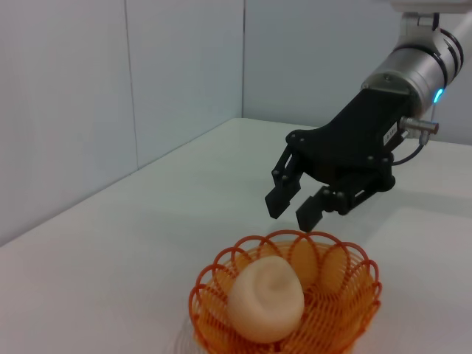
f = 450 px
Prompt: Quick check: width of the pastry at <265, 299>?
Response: approximately 61mm

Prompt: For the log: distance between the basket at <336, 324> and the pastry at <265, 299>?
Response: approximately 69mm

